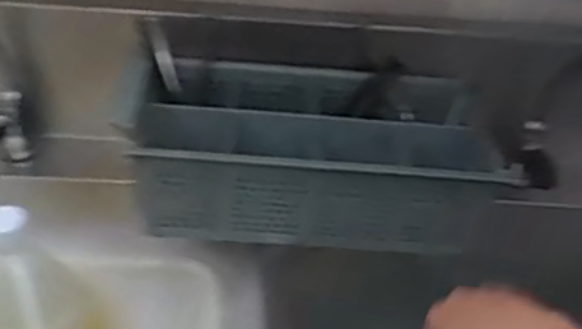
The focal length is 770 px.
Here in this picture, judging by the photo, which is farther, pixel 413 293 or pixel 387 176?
pixel 413 293

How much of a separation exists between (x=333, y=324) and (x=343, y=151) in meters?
0.201

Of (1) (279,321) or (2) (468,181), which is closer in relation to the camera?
(2) (468,181)

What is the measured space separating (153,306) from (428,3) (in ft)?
1.854

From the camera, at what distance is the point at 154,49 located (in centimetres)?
85.4

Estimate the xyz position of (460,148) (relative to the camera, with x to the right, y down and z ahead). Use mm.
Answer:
(185, -17, 844)

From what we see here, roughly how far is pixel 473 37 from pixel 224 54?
0.287 meters

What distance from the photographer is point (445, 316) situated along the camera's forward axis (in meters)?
0.573

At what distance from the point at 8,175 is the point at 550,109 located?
0.632 meters

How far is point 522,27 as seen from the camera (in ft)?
2.926

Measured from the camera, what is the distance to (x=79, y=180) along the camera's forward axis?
35.18 inches

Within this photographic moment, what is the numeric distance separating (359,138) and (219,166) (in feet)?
0.536

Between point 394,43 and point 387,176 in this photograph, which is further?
point 394,43

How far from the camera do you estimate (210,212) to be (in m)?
0.793

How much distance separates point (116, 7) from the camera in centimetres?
85.6

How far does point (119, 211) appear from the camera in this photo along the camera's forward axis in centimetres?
89.9

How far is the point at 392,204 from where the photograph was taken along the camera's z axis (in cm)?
78.4

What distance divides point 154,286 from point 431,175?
1.147 ft

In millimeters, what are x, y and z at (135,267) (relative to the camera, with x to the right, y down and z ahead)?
(-183, 121, 904)

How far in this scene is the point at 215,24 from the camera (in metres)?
0.860

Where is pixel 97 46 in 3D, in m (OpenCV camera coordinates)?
(-0.226, -0.138, 0.895)
